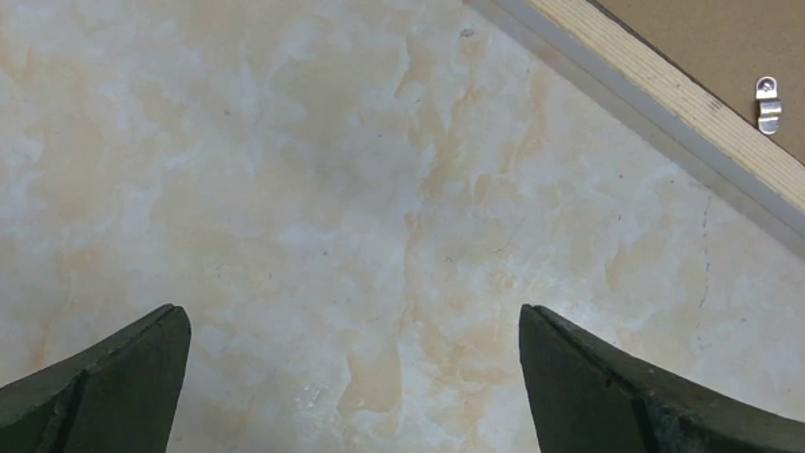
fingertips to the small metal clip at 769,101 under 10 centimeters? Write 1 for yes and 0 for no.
0
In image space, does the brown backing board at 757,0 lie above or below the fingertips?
above
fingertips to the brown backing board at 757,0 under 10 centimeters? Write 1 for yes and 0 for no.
0
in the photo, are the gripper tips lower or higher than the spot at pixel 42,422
higher
